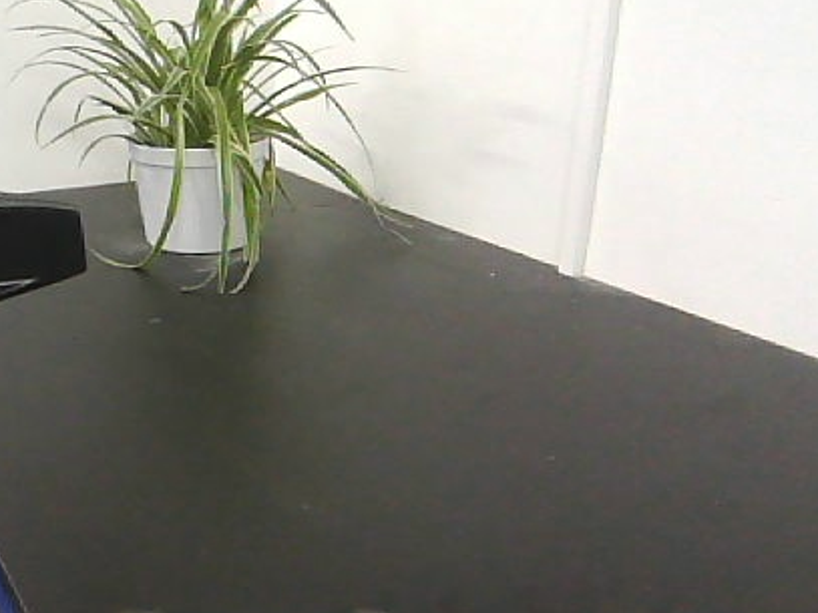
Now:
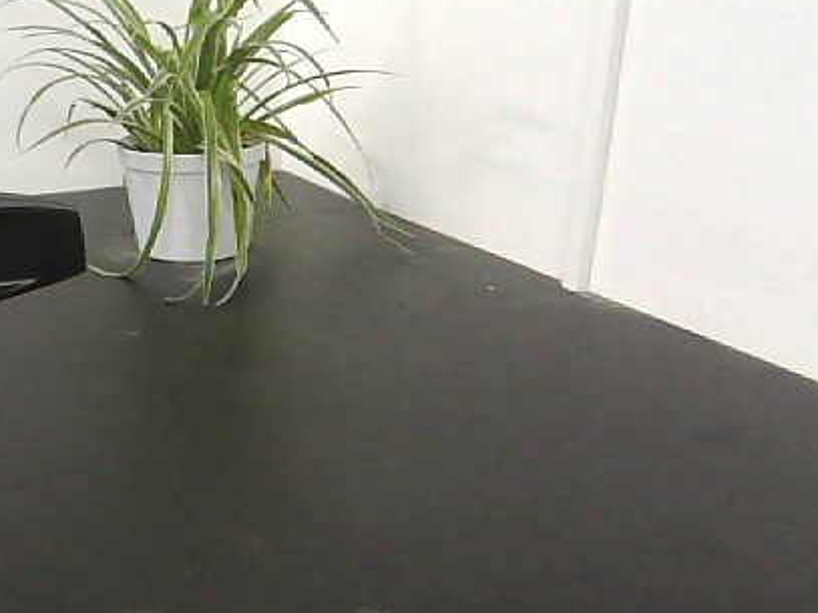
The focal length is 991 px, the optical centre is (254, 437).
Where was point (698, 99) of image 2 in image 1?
[690, 92]
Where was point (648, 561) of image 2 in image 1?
[668, 516]
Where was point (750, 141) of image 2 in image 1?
[741, 131]
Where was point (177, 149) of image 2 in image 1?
[188, 144]
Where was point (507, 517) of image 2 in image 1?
[533, 480]
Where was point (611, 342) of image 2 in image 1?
[611, 323]
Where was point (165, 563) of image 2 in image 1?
[219, 526]
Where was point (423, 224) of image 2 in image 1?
[418, 216]
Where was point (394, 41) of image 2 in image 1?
[389, 40]
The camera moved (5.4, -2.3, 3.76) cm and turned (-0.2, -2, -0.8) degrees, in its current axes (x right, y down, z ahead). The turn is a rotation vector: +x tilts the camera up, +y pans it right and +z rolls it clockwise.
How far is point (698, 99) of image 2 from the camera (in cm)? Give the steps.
In image 1: (690, 92)
Lens distortion: small
Corrected for the turn = (690, 92) rotated by (0.2, 2, 0.8) degrees = (737, 89)
Shift in x = 737 - 698 = 39 px
Pixels from centre = 737 - 254 = 483 px
Depth = (focal length * move right - pixels from centre * move ahead) / shift = (991 * 5.4 - 483 * 3.76) / 39 = (5351.4 - 1816.08) / 39 = 3535.32 / 39 = 90.6 cm
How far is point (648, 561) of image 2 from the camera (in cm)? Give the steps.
In image 1: (668, 516)
Lens distortion: small
Corrected for the turn = (668, 516) rotated by (0.2, 2, 0.8) degrees = (708, 520)
Shift in x = 708 - 648 = 60 px
Pixels from centre = 708 - 254 = 454 px
Depth = (focal length * move right - pixels from centre * move ahead) / shift = (991 * 5.4 - 454 * 3.76) / 60 = (5351.4 - 1707.04) / 60 = 3644.36 / 60 = 60.7 cm
